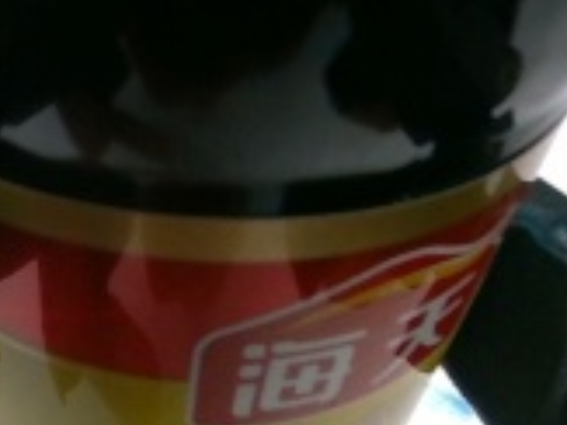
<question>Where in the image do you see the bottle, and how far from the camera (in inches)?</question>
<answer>(175, 398), 2.5 inches</answer>
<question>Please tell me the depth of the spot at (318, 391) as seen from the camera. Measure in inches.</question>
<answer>2.7 inches.</answer>
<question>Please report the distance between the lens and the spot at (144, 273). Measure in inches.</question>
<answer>2.2 inches.</answer>
